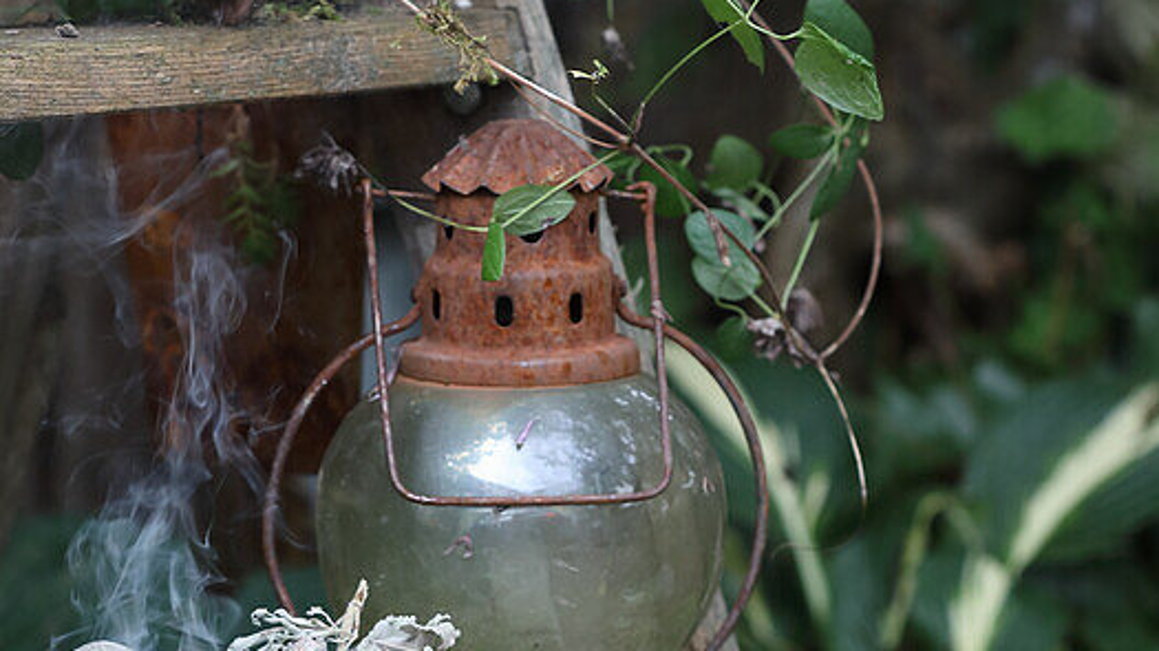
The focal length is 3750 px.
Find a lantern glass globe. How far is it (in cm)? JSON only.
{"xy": [526, 557], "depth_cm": 131.1}
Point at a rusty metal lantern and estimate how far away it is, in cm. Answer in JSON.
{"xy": [530, 471], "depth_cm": 130.5}
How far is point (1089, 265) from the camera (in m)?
2.657
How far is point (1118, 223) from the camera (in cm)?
263.7
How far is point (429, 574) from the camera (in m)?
1.320
